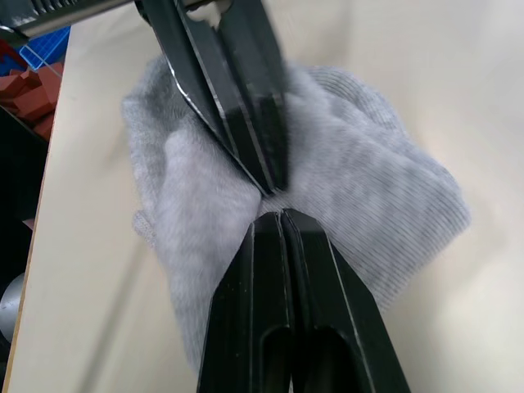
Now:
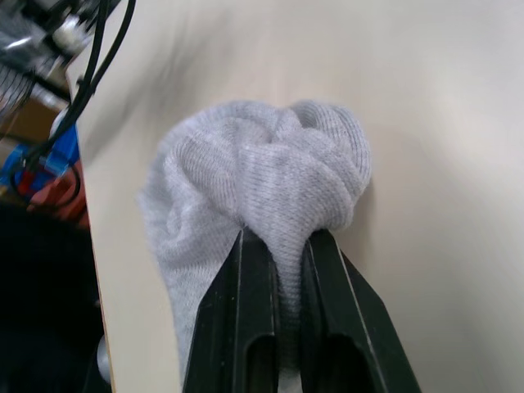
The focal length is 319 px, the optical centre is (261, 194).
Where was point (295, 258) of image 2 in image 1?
moved
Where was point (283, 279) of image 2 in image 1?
moved
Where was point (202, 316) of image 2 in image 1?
on the gripper
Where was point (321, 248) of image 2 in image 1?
on the gripper
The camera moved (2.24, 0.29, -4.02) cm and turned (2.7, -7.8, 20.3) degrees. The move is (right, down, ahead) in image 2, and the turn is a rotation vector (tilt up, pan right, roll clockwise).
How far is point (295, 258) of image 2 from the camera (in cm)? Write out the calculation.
In image 1: it moved, so can't triangulate
Depth ≈ 6.9 cm
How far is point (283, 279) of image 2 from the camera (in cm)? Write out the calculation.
In image 1: it moved, so can't triangulate
Depth ≈ 6.8 cm
